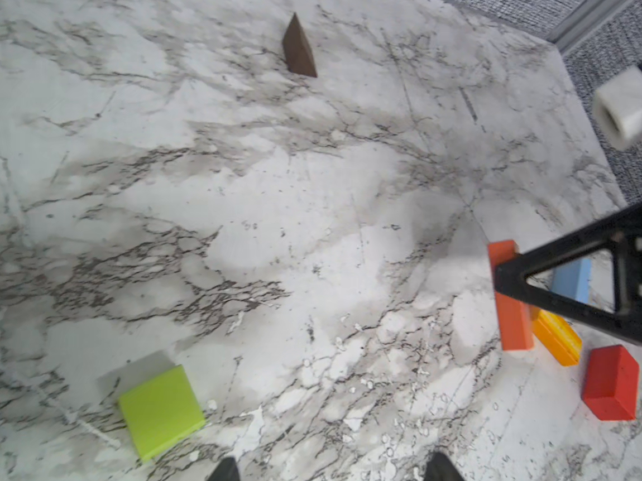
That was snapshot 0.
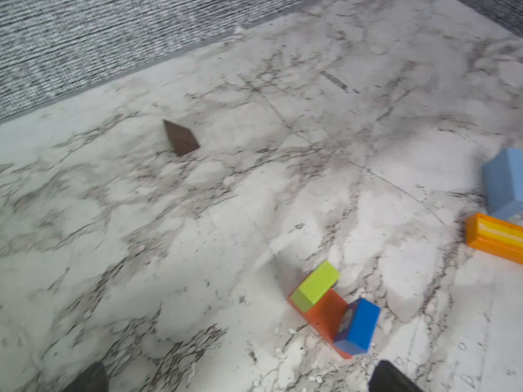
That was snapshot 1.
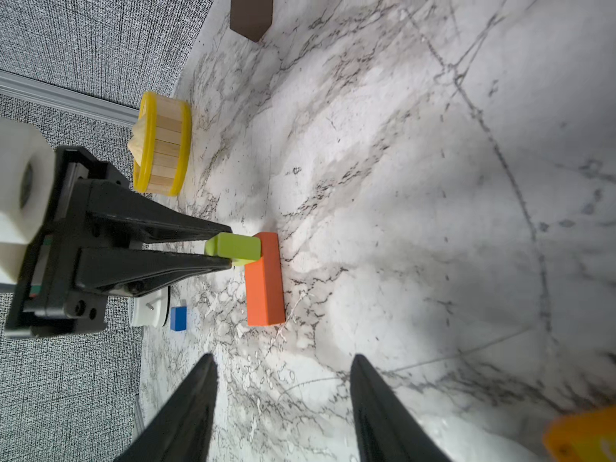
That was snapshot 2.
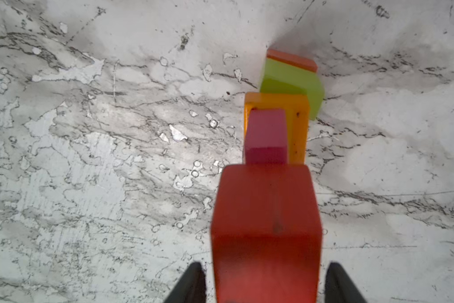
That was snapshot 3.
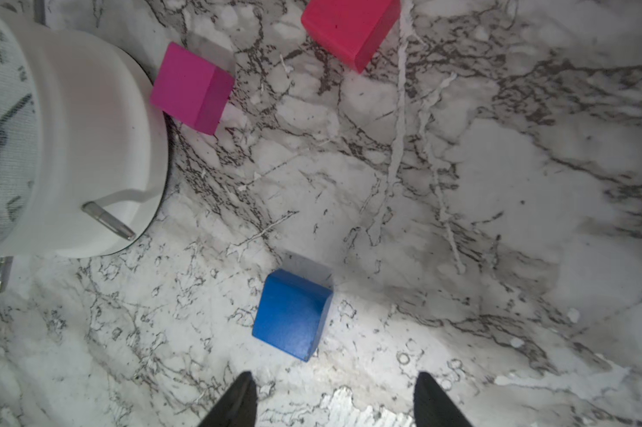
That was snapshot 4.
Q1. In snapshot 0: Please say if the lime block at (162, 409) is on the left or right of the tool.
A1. left

